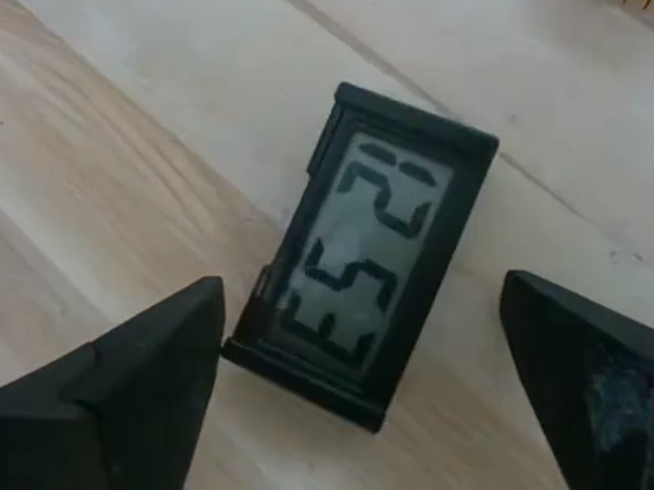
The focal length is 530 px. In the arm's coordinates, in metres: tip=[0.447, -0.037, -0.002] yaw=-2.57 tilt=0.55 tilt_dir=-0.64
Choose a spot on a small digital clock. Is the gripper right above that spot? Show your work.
Small digital clock: pixel (364, 257)
Going straight down, the gripper lands at: (370, 294)
Error right in the picture ≈ -0.001 m
Error up in the picture ≈ 0.008 m
Picture right, in the arm's axes = (cos(yaw), sin(yaw)) = (cos(-2.57), sin(-2.57)) = (-0.841, -0.541)
Picture up, in the arm's axes = (-sin(yaw), cos(yaw)) = (0.541, -0.841)
Move = error right × picture right + error up × picture up = -0.001 × (-0.841, -0.541) + 0.008 × (0.541, -0.841) = (0.005, -0.006) m
New position = tip + move = (0.447, -0.037) + (0.005, -0.006) = (0.452, -0.043) m
Distance to move = √(0.005² + (-0.006)²) = 0.008 m
Lined up (within 0.02 m)? 0.008 < 0.02, so yes
